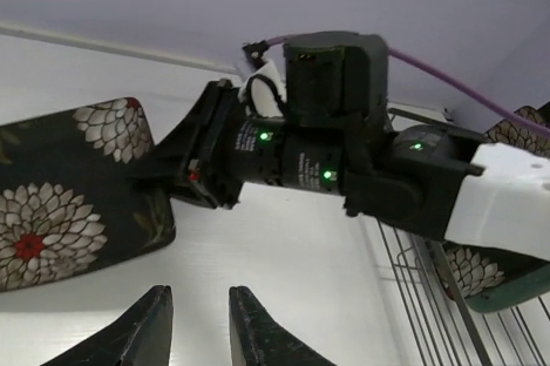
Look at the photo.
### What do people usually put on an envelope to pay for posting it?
A postage stamp

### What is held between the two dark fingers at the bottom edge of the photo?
Nothing is held between those two fingers.

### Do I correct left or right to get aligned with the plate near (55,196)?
left

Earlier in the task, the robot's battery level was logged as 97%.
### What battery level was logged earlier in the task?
97%

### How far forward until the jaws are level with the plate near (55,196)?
about 222 mm

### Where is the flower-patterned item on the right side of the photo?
It is in a metal wire rack.

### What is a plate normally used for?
A plate is normally used for serving or eating food.

